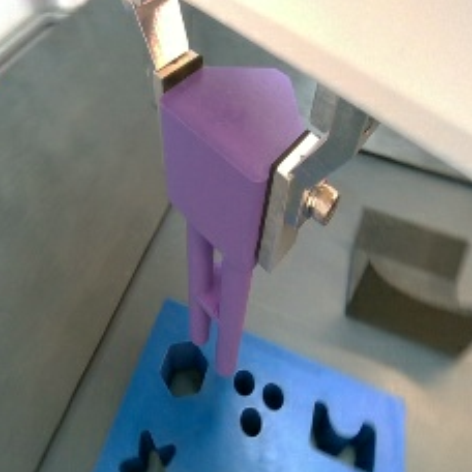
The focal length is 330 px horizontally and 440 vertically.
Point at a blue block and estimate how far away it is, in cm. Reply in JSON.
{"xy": [295, 464], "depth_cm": 25.6}
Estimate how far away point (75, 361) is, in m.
0.337
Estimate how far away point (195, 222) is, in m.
0.158
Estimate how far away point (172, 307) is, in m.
0.326
